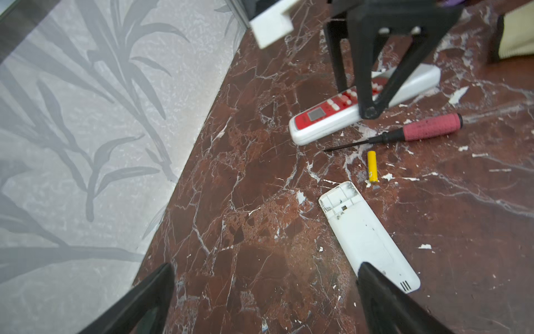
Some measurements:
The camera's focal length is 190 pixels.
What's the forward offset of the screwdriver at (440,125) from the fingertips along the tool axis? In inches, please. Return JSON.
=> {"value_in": 6.1}
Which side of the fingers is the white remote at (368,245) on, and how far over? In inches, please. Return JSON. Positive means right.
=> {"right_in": 4.7}
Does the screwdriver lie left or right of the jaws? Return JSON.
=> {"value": "right"}
